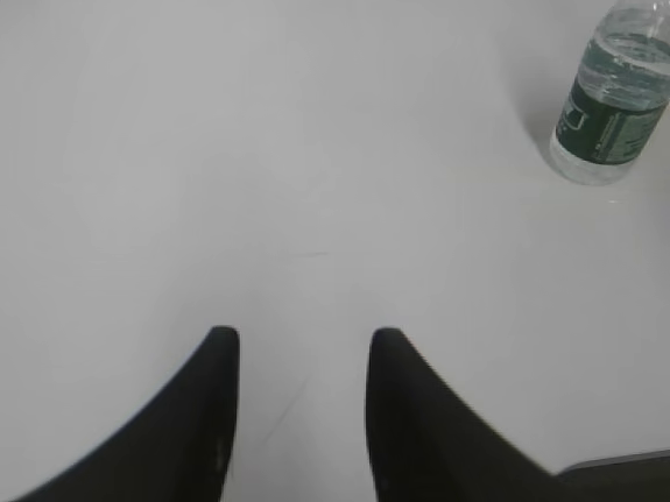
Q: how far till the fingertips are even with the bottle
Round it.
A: 27 cm
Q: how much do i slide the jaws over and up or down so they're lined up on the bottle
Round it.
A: Right by 20 cm, up by 1 cm
